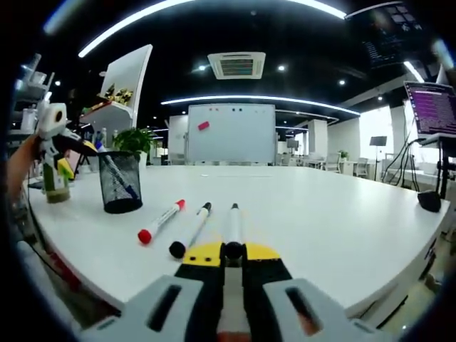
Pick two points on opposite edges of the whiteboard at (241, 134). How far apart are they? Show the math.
True size ≈ 90.0 cm
Edges: (187, 134), (276, 134)
Apparent size = 276 - 187 = 89 px
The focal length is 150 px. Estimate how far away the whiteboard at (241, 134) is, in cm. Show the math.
Depth = focal length · true size / apparent size = 150 · 90.0 / 89 = 151.7 cm
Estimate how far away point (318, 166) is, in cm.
379.3
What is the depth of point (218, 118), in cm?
142.7
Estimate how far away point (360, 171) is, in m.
3.369
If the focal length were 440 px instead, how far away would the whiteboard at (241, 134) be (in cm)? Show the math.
Depth = focal length · true size / apparent size = 440 · 90.0 / 89 = 444.9 cm
